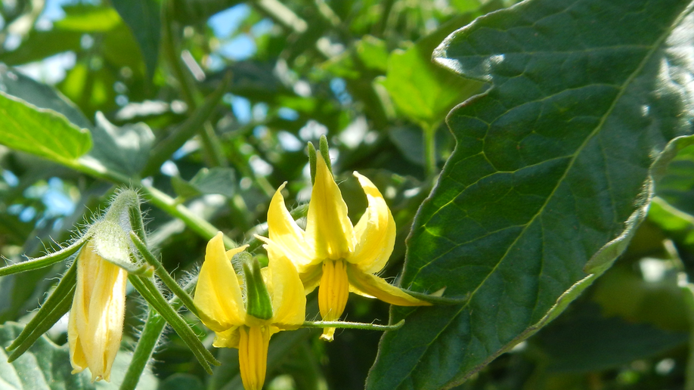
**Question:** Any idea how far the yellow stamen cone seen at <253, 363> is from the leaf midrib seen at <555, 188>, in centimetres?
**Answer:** 3.6 cm

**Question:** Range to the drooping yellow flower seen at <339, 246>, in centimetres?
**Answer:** 10.2 cm

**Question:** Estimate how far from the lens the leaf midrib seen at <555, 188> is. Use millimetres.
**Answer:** 104 mm

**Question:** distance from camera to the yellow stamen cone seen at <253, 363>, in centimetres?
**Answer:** 10.2 cm

